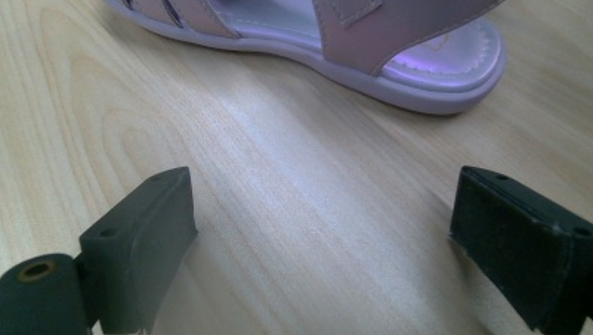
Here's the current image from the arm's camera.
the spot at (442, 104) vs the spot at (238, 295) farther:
the spot at (442, 104)
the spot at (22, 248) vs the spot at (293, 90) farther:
the spot at (293, 90)
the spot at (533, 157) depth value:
114 mm
